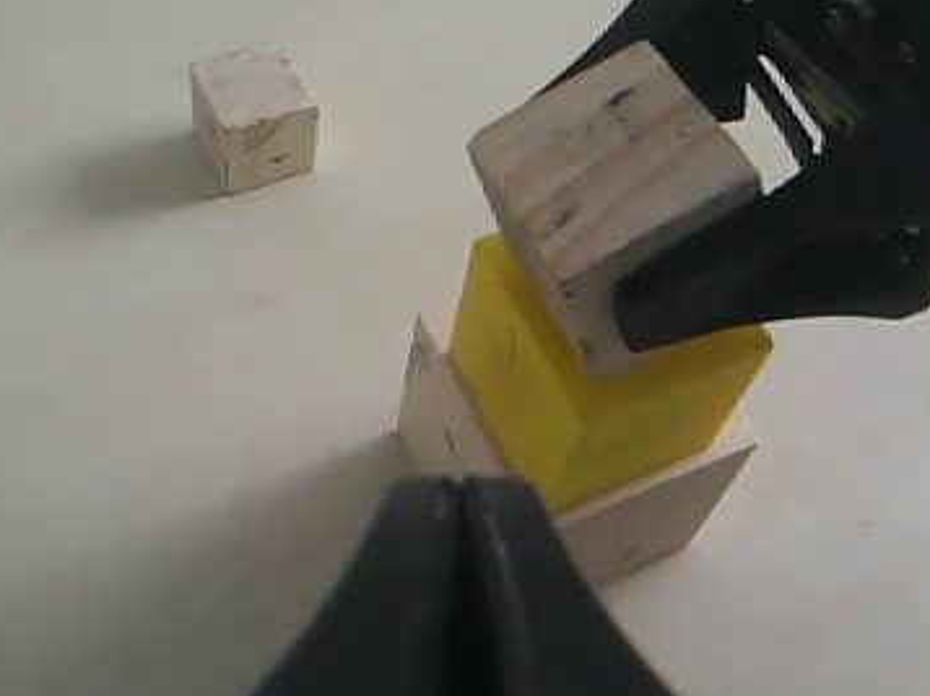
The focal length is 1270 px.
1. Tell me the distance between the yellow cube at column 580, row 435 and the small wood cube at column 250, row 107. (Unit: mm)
About 226 millimetres apart.
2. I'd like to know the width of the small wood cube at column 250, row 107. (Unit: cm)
roughly 4.9 centimetres
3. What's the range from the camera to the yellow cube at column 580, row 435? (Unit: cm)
The yellow cube at column 580, row 435 sits about 32.1 centimetres away.
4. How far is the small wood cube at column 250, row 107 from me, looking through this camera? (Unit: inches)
About 19.4 inches.
